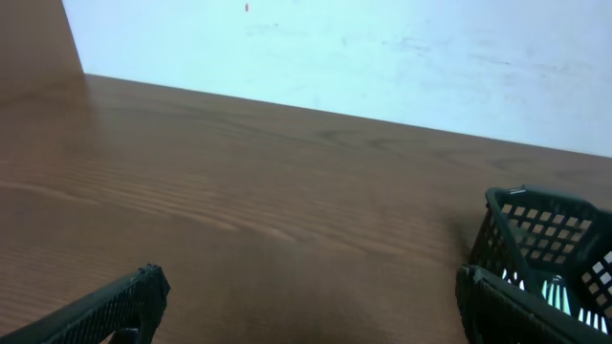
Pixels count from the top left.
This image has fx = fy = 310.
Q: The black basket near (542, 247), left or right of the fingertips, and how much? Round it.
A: right: 24 cm
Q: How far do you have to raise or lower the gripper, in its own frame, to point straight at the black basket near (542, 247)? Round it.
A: down: 13 cm
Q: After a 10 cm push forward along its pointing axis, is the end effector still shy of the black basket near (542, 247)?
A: yep
